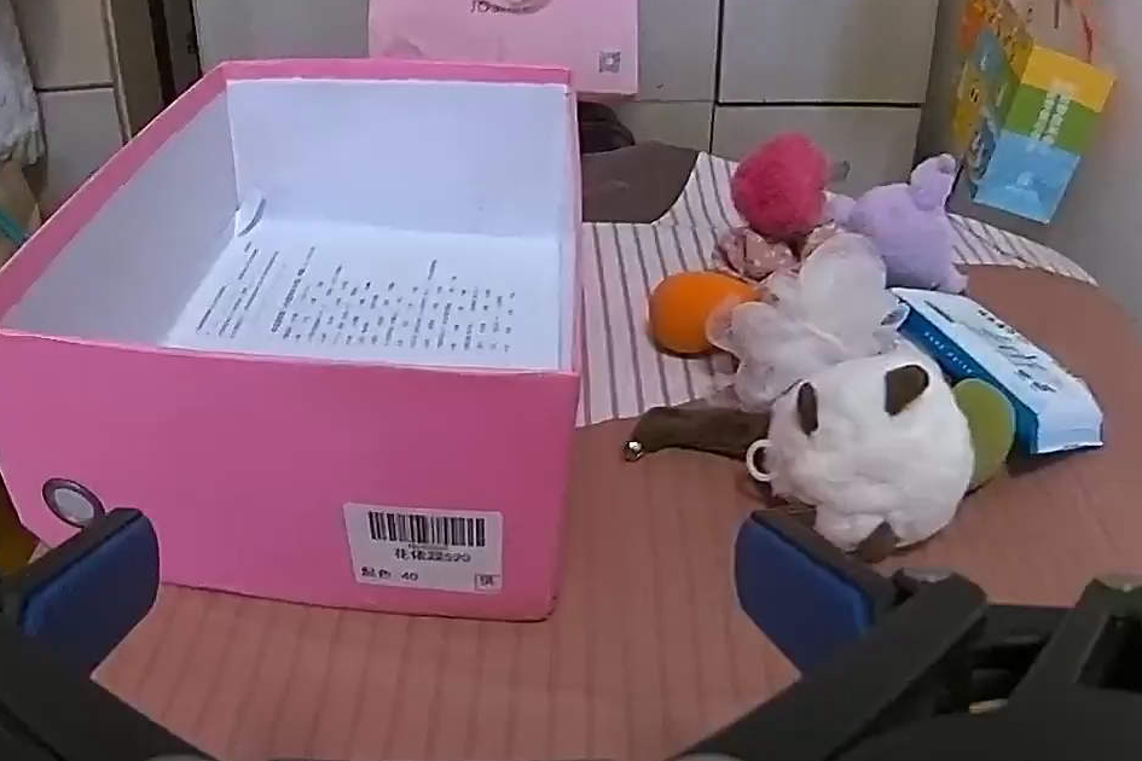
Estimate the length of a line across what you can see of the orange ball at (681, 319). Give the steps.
Real size ~ 4.7 cm
Edge pixels: (658, 345), (725, 273)
Size in pixels = sqrt((725 - 658)**2 + (345 - 273)**2) = 98 px
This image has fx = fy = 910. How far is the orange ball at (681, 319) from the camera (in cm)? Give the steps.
Distance from the camera = focal length * real size / size in pixels = 910 * 4.7 / 98 = 43.6 cm
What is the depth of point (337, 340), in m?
0.454
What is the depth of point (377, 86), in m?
0.497
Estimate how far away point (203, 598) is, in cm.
31.3
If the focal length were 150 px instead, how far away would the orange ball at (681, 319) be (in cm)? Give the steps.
Distance from the camera = focal length * real size / size in pixels = 150 * 4.7 / 98 = 7.2 cm
